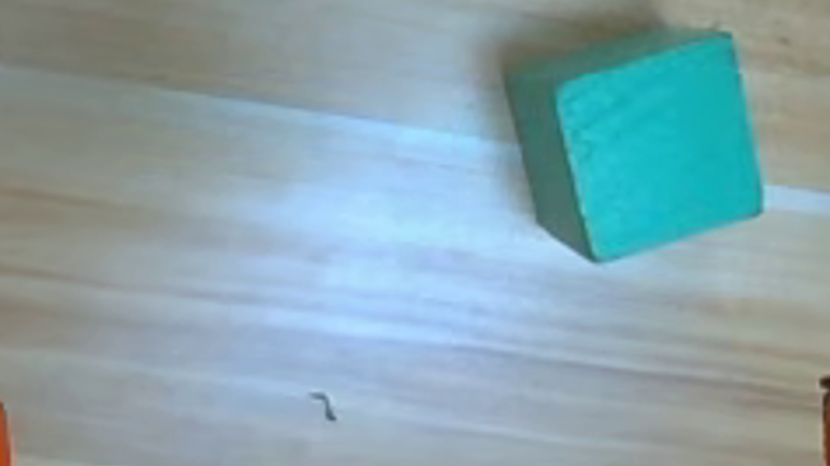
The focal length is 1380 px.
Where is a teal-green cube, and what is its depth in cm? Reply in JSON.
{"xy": [639, 152], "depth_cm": 29.1}
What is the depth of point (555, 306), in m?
0.340
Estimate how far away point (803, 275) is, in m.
0.347
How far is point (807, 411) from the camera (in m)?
0.357
